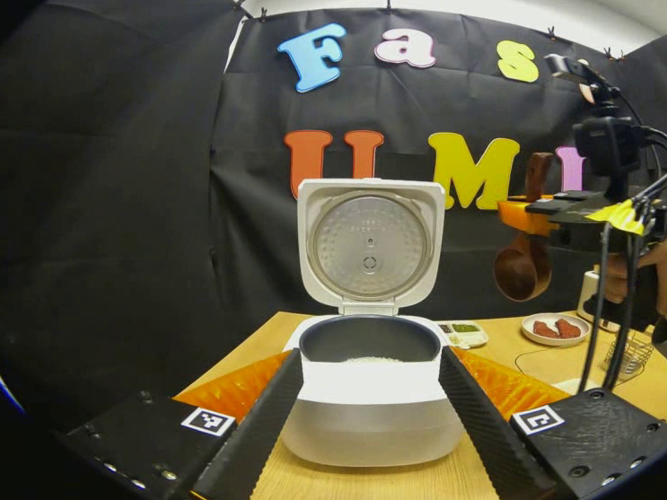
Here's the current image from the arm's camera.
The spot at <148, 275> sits 67.5 centimetres from the camera.
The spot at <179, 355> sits 75.3 centimetres from the camera.
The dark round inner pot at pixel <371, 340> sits 45.7 centimetres from the camera.
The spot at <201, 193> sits 83.4 centimetres from the camera.
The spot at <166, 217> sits 72.2 centimetres from the camera.
